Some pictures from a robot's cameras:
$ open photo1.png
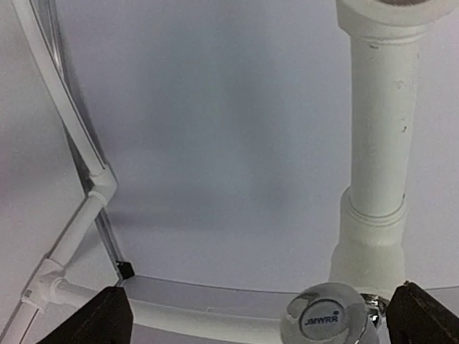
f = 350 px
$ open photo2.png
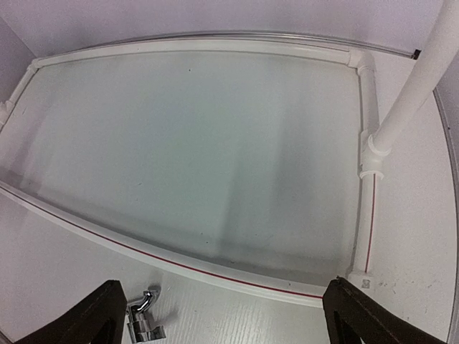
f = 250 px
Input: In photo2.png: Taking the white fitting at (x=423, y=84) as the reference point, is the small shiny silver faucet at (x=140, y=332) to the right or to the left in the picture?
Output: Left.
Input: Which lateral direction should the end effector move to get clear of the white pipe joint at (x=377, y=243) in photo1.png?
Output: Left.
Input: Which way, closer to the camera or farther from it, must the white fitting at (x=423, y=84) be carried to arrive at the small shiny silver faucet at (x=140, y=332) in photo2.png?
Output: Farther.
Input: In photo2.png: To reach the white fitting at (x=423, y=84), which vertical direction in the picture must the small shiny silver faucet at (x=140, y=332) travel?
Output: Up.
